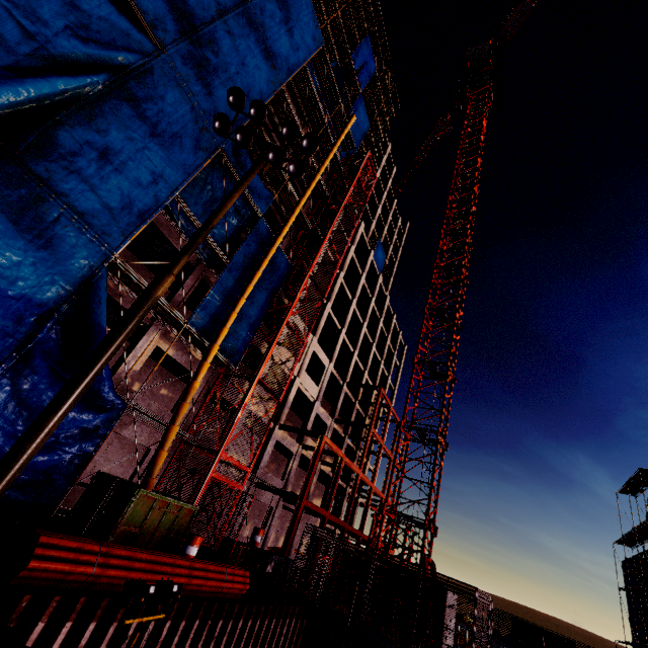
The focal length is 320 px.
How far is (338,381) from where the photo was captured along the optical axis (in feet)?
108

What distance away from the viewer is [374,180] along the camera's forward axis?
31.2 m

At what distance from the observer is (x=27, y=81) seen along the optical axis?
9.30m

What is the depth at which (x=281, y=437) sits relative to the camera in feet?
79.8

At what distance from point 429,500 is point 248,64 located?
25894 mm

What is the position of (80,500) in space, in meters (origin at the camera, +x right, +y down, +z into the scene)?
(-7.45, 5.41, 9.91)

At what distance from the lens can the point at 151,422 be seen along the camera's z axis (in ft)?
49.2

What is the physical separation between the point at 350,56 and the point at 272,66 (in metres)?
25.0

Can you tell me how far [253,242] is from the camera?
18.4 meters

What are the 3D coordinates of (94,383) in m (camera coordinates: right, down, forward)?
(-7.85, 2.03, 11.09)

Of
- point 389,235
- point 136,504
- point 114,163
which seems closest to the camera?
point 136,504

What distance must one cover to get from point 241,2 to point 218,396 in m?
21.2

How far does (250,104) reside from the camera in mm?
8992

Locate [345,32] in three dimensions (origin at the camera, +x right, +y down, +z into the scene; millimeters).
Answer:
(2656, -35516, 39531)

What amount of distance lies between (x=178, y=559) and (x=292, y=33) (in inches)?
1100

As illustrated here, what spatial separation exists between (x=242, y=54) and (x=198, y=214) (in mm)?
9342

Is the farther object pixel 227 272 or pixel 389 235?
pixel 389 235

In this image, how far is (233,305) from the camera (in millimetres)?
16688

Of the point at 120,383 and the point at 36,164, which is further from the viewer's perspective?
the point at 120,383

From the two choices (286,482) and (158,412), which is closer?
(158,412)

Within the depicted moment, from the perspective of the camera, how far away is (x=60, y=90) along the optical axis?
33.1 feet

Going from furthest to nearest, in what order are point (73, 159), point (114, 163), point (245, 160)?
point (245, 160)
point (114, 163)
point (73, 159)

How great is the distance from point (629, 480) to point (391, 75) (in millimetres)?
60658
